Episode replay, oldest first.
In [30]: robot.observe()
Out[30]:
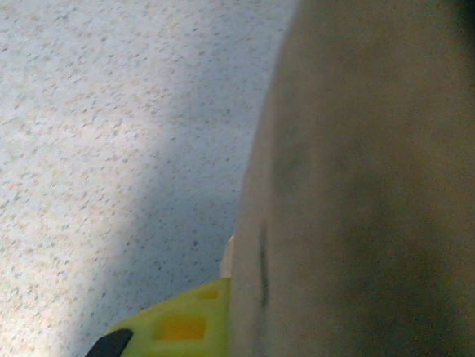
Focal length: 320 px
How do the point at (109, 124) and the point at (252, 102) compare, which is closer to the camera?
The point at (109, 124)
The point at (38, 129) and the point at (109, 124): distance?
59 mm
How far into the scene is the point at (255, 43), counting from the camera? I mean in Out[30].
356 mm
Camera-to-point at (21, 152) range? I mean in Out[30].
272 mm
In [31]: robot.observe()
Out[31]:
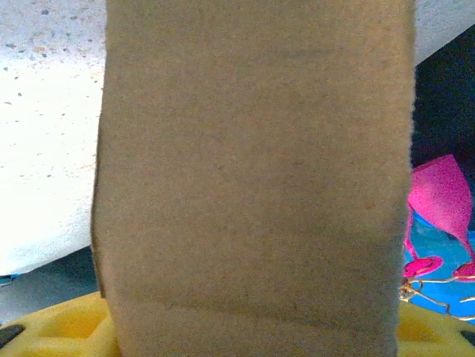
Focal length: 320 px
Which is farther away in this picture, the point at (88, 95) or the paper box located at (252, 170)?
The point at (88, 95)
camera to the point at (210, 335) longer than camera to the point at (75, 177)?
No
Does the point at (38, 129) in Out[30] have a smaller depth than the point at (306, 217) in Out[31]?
No
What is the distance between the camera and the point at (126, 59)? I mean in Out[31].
60 mm
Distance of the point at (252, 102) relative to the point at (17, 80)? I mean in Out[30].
222 mm
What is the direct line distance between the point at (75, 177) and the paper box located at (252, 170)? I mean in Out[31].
253 mm
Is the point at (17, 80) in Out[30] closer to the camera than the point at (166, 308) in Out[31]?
No
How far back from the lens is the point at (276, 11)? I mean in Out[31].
54 mm
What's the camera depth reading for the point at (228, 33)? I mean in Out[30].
345 mm
